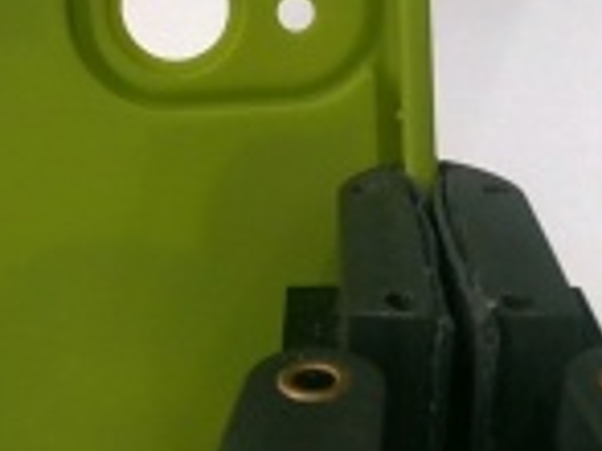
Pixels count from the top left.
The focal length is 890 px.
Pick the nearer of the spot at pixel (x=169, y=239) and the spot at pixel (x=583, y=248).

spot at pixel (x=169, y=239)

What depth would a depth sensor at the camera report for the spot at pixel (x=223, y=112) (centimeters)? Leave out the unit.

11.3

Would the spot at pixel (x=165, y=190) be more than 28 cm from the camera in this shot? Reply YES or NO.

NO

In this image, is the spot at pixel (x=546, y=174) over 14 cm away from the camera? Reply YES or NO.

YES

how far away is the spot at pixel (x=599, y=174) from the camera in this shot
Measure in centimeters. Leave out the unit.

25.7

From where this photo was taken, how far away is the spot at pixel (x=178, y=219) (centimeters)? Leave out the unit.

11.4

